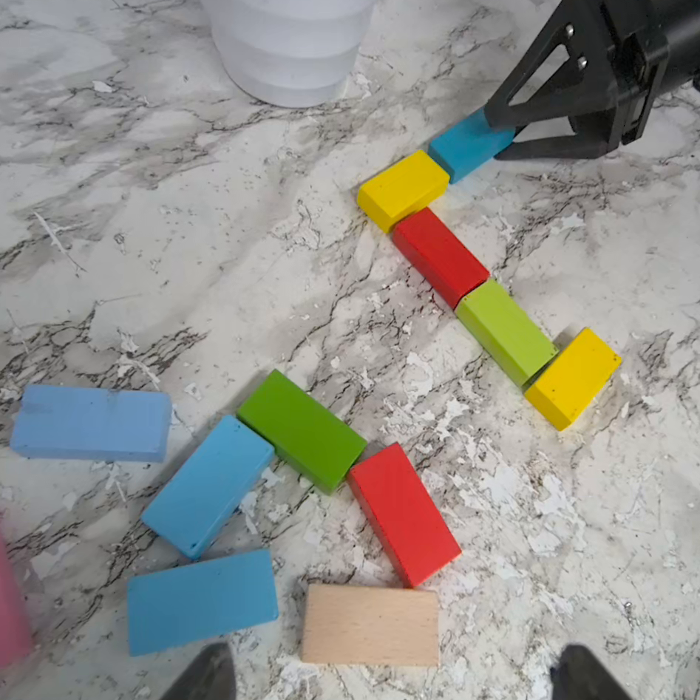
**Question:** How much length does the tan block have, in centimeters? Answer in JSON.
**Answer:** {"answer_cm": 6.0}

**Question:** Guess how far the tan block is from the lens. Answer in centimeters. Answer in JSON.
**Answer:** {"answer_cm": 21.6}

